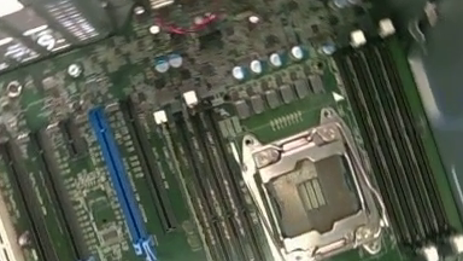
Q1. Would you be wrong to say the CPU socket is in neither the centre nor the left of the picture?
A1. No

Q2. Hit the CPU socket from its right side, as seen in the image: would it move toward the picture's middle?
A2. Yes

